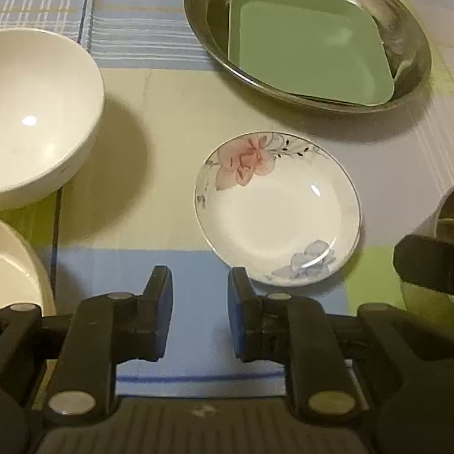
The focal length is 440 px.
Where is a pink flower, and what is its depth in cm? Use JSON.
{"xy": [242, 158], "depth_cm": 28.7}
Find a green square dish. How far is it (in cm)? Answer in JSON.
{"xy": [314, 45], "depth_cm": 37.1}
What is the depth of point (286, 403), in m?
0.060
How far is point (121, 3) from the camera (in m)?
0.379
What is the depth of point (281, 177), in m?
0.293
